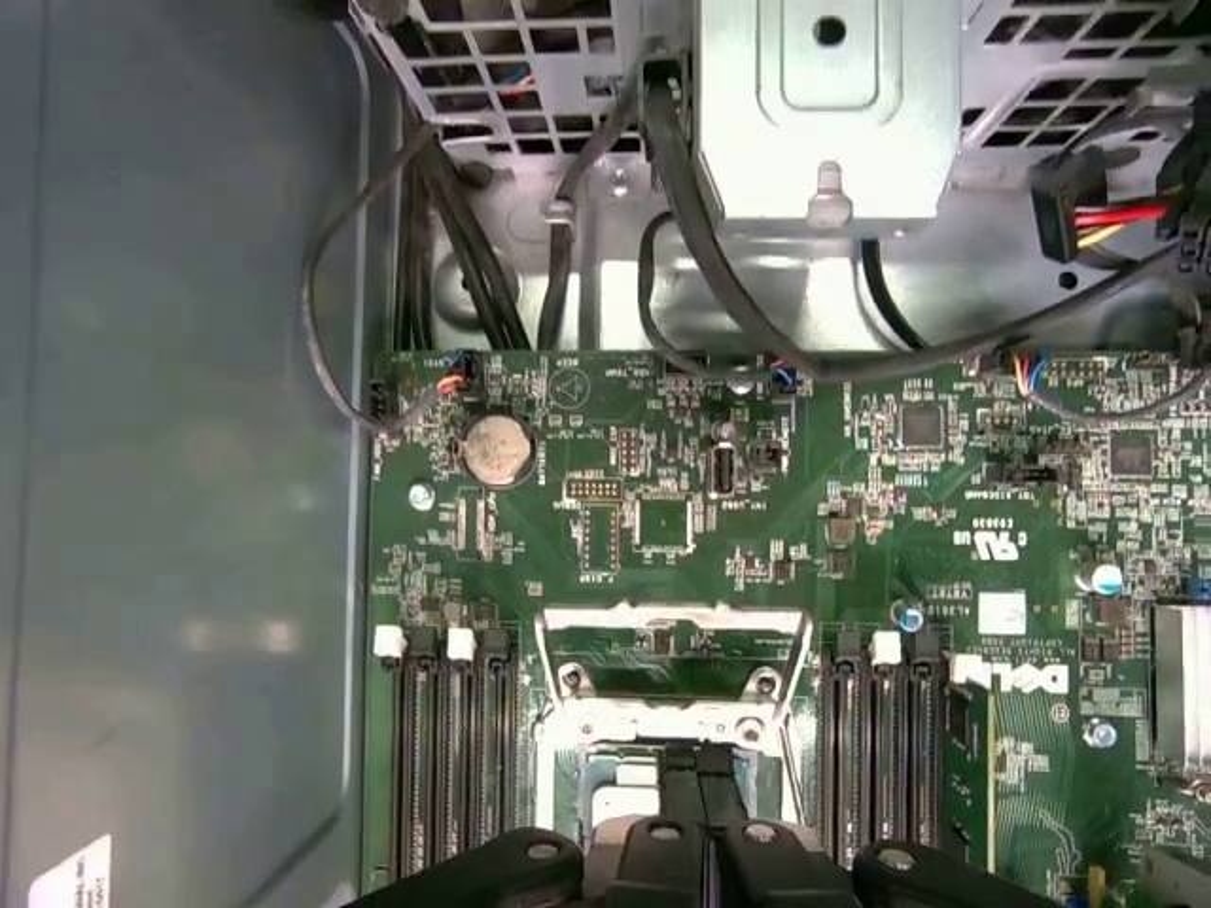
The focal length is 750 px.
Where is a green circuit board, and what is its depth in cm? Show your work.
Position in the image: (578, 483)
Endpoints: (369, 616), (1154, 635)
Span in pixels = sqrt((1154 - 369)**2 + (635 - 616)**2) = 785 px
Real span ~ 22.6 cm
Distance = focal length * real span / span in pixels = 750 * 22.6 / 785 = 21.6 cm
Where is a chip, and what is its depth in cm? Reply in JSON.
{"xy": [918, 417], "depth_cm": 21.5}
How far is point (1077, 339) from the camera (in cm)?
22.3
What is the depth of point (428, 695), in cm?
21.8
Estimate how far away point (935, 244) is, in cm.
22.9
